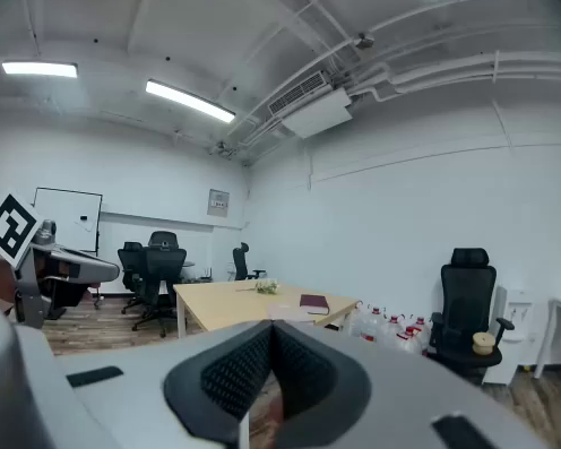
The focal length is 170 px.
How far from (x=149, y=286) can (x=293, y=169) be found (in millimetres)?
2741

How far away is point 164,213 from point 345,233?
2970 millimetres

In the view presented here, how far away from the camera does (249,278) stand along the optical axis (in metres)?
2.74

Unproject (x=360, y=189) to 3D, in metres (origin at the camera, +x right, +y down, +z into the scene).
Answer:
(0.997, -0.447, 2.029)

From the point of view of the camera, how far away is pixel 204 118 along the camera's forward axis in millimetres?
2677

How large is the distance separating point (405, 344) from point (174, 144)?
421.9 cm

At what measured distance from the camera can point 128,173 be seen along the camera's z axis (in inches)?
88.93

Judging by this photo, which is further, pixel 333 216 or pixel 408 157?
pixel 333 216

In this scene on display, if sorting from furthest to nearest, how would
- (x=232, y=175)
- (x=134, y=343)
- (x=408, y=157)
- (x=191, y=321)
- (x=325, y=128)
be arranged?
1. (x=232, y=175)
2. (x=325, y=128)
3. (x=191, y=321)
4. (x=408, y=157)
5. (x=134, y=343)

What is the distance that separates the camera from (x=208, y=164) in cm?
329.3

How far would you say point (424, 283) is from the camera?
1352 millimetres

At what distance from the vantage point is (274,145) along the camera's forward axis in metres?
3.33

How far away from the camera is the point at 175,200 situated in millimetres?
2827

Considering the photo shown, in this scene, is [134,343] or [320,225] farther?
[320,225]

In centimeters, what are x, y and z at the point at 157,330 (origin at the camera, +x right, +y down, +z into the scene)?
(-142.7, 121.9, 148.4)

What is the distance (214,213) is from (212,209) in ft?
0.28

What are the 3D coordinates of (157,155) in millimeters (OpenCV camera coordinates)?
(-2222, -1304, 2605)

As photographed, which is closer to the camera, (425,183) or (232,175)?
(425,183)

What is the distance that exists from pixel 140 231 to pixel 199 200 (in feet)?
4.03

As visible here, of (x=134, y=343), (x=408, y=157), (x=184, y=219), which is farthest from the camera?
(x=184, y=219)

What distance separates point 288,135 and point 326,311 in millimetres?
3041

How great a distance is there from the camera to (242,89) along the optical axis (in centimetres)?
221.6

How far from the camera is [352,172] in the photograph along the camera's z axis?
2137 mm
